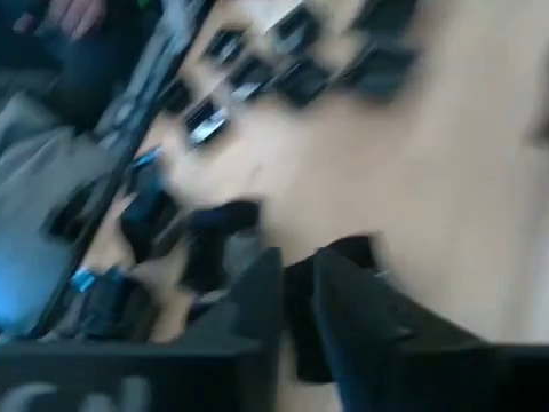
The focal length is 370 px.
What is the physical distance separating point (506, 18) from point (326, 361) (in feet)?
1.016

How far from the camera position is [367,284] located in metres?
0.080

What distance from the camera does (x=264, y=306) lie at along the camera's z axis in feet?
0.227

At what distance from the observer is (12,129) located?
828mm

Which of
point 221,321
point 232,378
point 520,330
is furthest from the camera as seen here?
point 520,330

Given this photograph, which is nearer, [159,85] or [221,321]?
[221,321]

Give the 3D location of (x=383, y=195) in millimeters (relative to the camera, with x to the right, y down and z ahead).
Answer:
(89, -9, 308)

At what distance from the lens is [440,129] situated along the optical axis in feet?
0.999

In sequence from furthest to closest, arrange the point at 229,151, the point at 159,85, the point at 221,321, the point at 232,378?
the point at 159,85 → the point at 229,151 → the point at 221,321 → the point at 232,378

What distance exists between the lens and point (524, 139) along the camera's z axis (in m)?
0.272

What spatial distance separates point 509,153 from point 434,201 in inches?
2.40

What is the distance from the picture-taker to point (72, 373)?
34mm

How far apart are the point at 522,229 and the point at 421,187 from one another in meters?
0.072

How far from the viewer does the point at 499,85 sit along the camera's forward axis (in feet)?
0.968

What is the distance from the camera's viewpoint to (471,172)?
281 mm

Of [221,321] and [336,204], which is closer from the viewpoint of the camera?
[221,321]

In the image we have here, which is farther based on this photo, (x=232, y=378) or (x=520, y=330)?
(x=520, y=330)

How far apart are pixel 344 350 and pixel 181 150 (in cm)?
40.2

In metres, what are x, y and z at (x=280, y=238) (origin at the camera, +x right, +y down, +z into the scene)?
(0.005, 0.030, 0.338)

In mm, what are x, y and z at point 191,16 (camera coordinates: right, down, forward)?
(-126, -288, 555)

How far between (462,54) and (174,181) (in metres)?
0.316

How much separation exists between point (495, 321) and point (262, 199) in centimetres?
21.1

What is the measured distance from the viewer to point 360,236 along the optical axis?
267 millimetres
